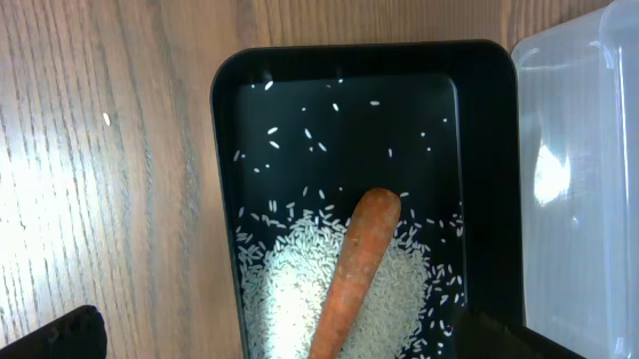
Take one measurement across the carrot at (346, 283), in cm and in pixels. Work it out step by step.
Real size ~ 2.1 cm
Edge pixels: (333, 279), (366, 291)
Size in pixels = sqrt((366 - 333)**2 + (291 - 279)**2) = 35 px
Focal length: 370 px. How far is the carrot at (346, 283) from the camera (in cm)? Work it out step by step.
Distance from the camera = focal length * real size / size in pixels = 370 * 2.1 / 35 = 22.2 cm
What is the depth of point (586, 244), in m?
0.285
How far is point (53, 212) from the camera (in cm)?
20.7
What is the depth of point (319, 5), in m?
0.238
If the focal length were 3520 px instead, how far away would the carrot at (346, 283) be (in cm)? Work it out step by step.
Distance from the camera = focal length * real size / size in pixels = 3520 * 2.1 / 35 = 211.2 cm
